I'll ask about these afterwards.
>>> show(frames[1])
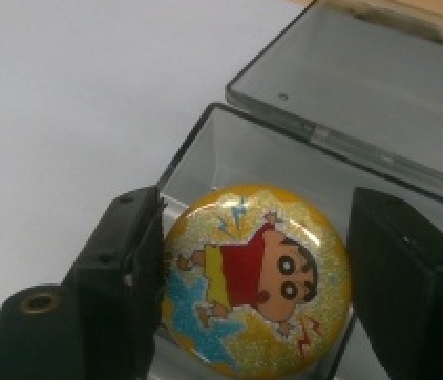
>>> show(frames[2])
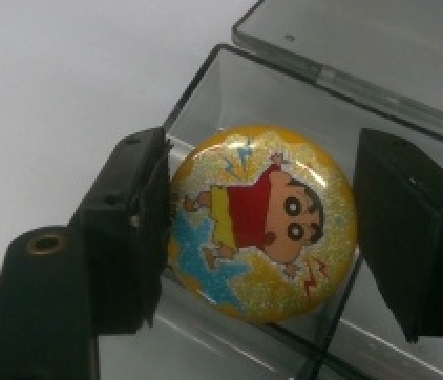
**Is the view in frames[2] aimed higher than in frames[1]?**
no

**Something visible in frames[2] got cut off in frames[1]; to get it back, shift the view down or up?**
down

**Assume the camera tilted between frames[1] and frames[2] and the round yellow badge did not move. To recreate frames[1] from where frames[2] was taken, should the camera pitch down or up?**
up

